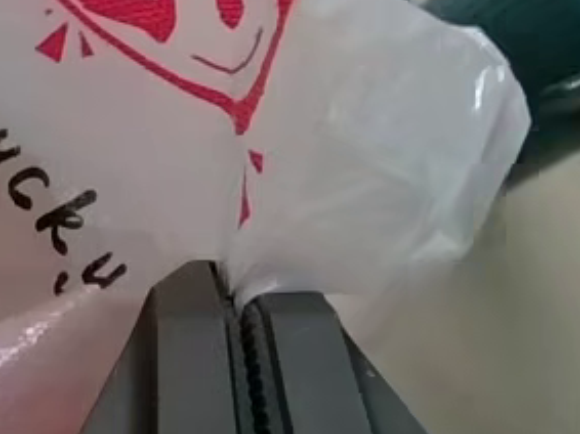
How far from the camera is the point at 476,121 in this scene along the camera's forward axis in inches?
4.51

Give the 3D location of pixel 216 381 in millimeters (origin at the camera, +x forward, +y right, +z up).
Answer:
(72, -7, -15)

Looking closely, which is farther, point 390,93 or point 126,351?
point 390,93

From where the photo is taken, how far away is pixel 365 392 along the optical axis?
0.075 m

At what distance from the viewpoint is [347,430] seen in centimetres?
6.9

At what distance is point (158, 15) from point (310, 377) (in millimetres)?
68

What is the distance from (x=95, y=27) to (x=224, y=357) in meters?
0.067

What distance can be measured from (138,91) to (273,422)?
2.52 inches

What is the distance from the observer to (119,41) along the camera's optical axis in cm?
12.0

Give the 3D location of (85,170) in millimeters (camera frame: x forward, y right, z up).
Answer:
(117, -30, 7)

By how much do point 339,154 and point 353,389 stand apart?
0.041m

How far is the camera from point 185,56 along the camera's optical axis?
0.118m

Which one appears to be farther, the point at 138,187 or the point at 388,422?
the point at 138,187

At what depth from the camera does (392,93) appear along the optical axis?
11.3cm

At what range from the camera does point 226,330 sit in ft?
0.264

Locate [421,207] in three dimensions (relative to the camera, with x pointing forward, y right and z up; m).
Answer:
(0.108, 0.016, 0.001)

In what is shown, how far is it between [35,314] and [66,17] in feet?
0.152

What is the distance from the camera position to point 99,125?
4.66 inches

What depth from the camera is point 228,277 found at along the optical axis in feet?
0.305

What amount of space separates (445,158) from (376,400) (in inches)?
1.81
